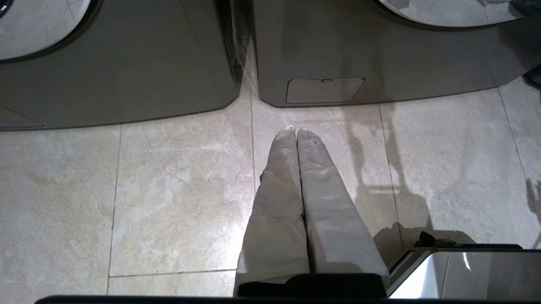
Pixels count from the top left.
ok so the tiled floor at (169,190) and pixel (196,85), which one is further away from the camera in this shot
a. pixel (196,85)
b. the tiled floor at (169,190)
b. the tiled floor at (169,190)
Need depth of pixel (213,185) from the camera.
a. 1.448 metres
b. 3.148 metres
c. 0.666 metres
c. 0.666 metres
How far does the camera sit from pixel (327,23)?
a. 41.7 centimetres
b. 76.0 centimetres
a. 41.7 centimetres
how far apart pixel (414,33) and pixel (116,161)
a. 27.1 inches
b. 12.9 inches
a. 27.1 inches
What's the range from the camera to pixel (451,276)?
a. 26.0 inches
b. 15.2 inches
b. 15.2 inches
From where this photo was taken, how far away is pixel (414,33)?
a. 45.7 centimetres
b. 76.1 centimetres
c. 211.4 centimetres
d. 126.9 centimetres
a. 45.7 centimetres
